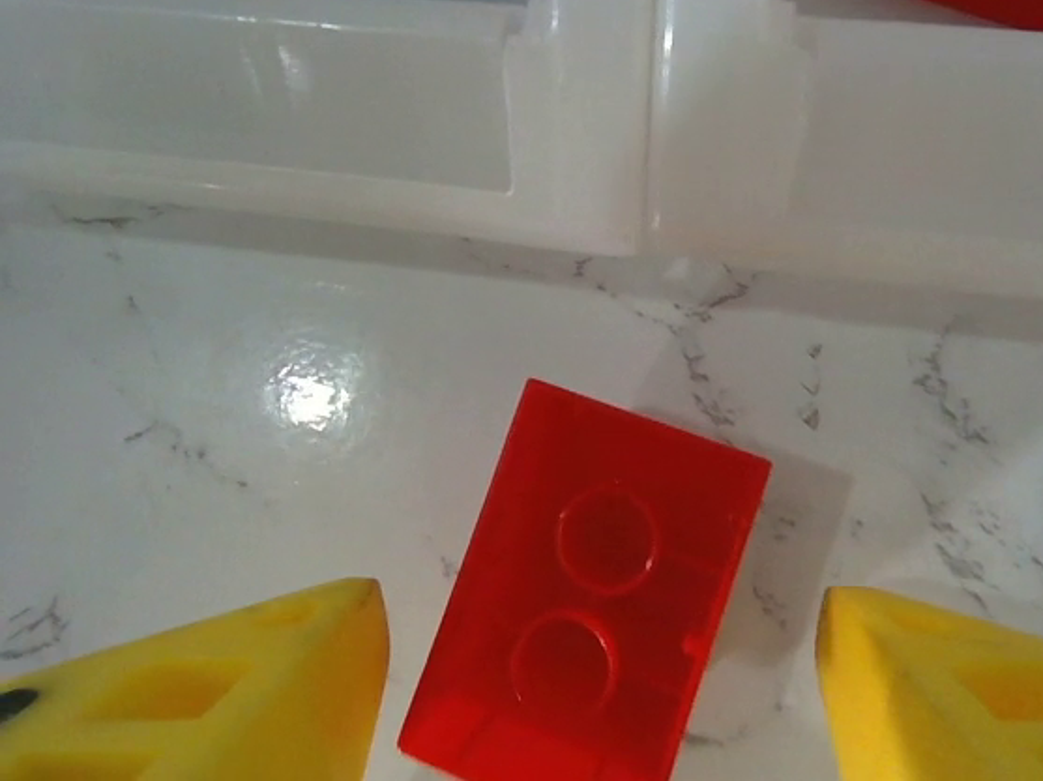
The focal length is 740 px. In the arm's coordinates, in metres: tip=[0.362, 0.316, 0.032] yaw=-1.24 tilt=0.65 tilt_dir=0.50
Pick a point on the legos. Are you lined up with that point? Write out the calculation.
Legos: at (600, 622)
Where the gripper would land if lowered vertically: (603, 622)
Offset right in the picture ≈ 0.000 m
Offset up in the picture ≈ 0.001 m
Picture right, in the arm's axes = (cos(yaw), sin(yaw)) = (cos(-1.24), sin(-1.24)) = (0.325, -0.946)
Picture up, in the arm's axes = (-sin(yaw), cos(yaw)) = (0.946, 0.325)
Move = offset right × picture right + offset up × picture up = 0.000 × (0.325, -0.946) + 0.001 × (0.946, 0.325) = (0.001, 0.000) m
Goal = tip + move = (0.362, 0.316) + (0.001, 0.000) = (0.363, 0.316) m
Length of the move = √(0.001² + 0.000²) = 0.001 m
Lined up (within 0.02 m)? 0.001 < 0.02, so yes
